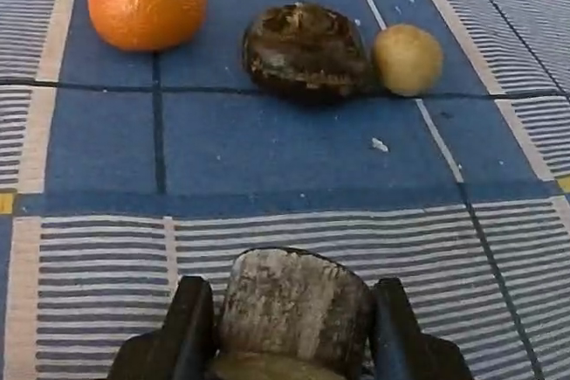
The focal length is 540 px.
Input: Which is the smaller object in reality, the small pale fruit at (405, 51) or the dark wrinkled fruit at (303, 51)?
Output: the small pale fruit
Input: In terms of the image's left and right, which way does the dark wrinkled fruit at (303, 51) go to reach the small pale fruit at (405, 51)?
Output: right
